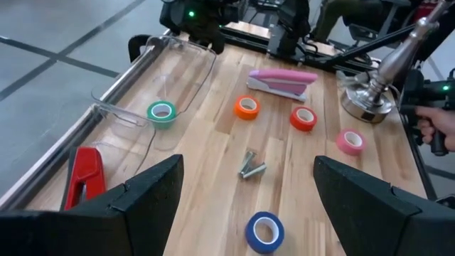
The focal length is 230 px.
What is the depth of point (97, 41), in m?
2.141
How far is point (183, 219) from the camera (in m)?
0.391
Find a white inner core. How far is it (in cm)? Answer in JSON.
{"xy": [352, 138], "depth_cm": 54.9}
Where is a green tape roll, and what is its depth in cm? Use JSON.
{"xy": [161, 111], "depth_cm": 52.4}
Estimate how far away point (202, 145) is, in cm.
49.6
